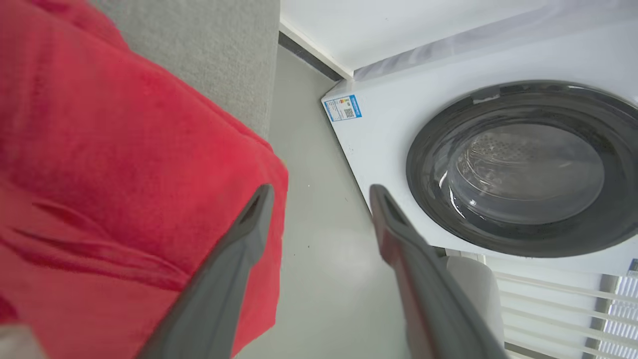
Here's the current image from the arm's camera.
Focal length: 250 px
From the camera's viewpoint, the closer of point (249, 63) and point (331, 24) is point (249, 63).
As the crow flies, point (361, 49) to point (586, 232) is 0.65 m.
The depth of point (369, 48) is 0.62 m.
